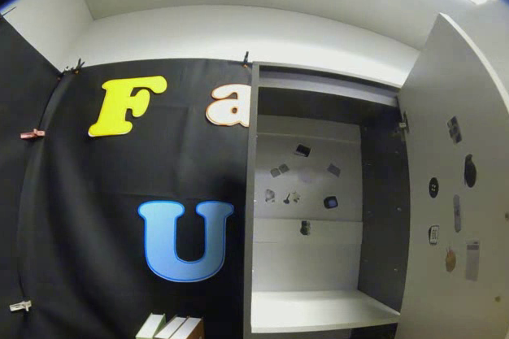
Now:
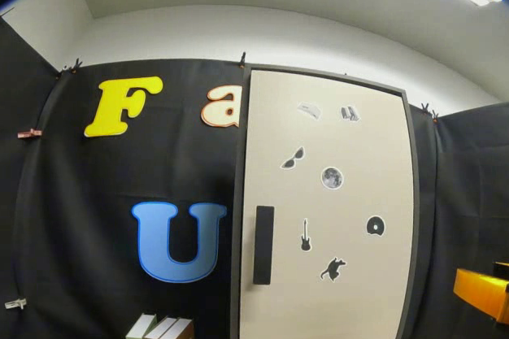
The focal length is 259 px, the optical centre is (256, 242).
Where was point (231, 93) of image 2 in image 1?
[235, 92]
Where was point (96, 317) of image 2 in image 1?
[103, 318]
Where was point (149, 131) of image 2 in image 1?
[154, 130]
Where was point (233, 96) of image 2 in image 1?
[237, 95]
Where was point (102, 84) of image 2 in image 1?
[105, 84]
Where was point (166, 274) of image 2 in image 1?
[173, 273]
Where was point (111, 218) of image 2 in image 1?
[117, 218]
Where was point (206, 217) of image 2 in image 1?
[214, 216]
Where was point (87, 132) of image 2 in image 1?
[91, 131]
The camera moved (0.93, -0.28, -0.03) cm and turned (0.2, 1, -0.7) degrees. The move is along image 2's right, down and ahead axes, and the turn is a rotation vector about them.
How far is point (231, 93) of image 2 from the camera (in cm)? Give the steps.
Same point in image 1: (235, 92)
Lens distortion: too large to triangulate
Estimated depth ≈ 89.2 cm
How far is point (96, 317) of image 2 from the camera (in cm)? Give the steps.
Same point in image 1: (103, 318)
Lens distortion: too large to triangulate
Estimated depth ≈ 79.2 cm
